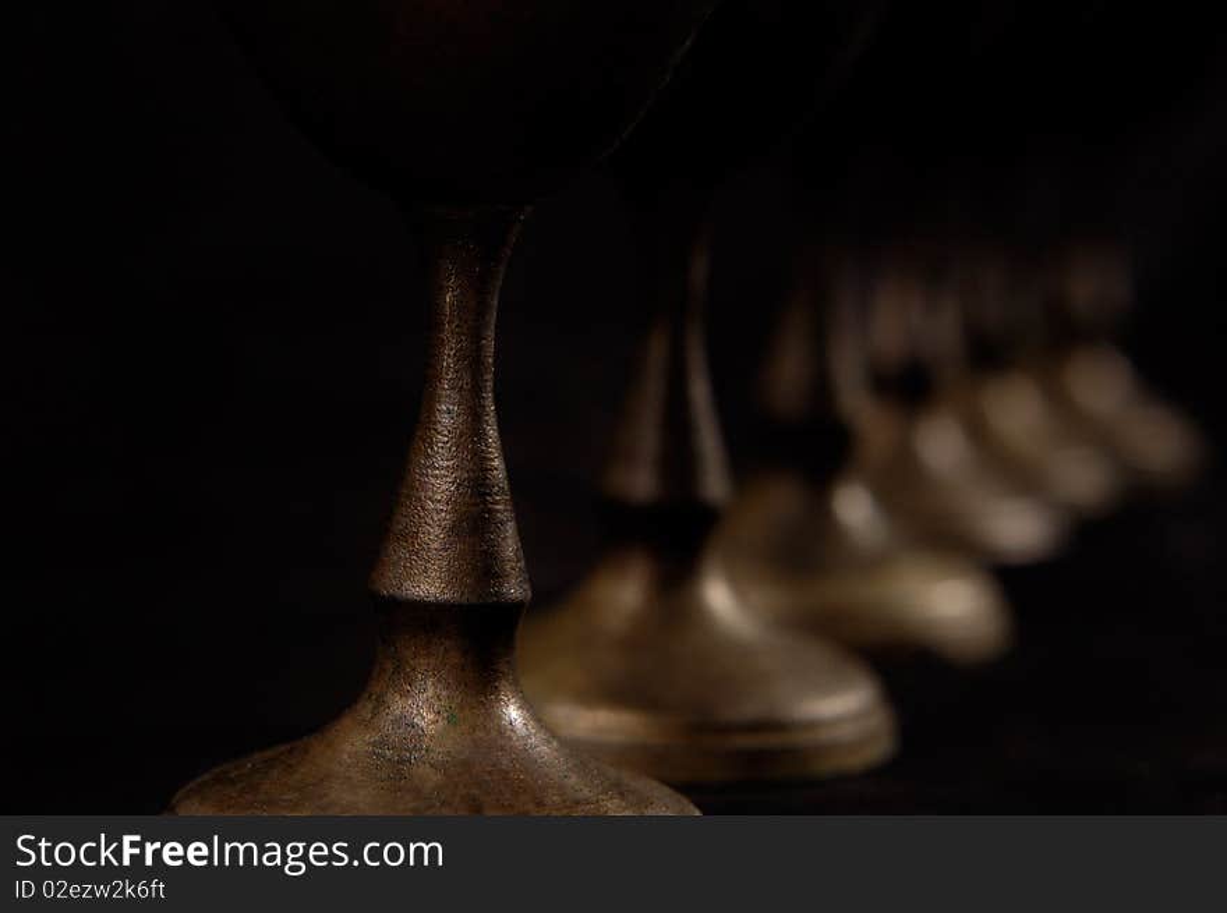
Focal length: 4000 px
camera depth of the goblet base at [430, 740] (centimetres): 34
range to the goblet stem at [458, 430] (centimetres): 34
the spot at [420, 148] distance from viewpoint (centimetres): 32
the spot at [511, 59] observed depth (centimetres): 32
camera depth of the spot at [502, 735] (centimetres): 34
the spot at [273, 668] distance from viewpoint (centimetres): 43
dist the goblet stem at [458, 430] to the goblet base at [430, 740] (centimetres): 3
